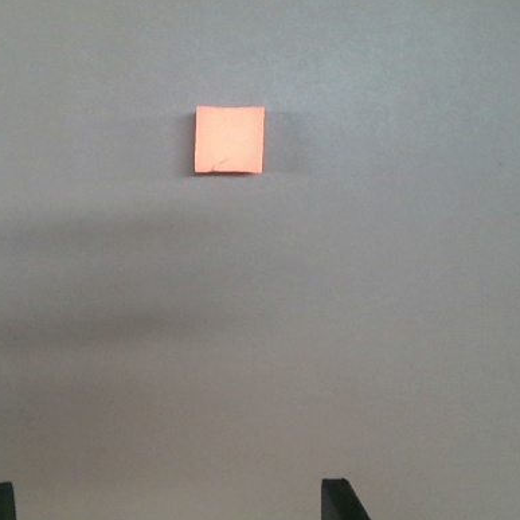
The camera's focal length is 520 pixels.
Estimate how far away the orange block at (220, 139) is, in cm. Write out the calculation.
Real size ≈ 6.4 cm
Edges: (196, 139), (262, 139)
Apparent size = 262 − 196 = 66 px
Distance = focal length × real size / apparent size = 520 × 6.4 / 66 = 50.4 cm
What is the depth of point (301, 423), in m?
0.621
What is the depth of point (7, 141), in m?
0.541
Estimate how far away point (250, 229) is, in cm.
55.9
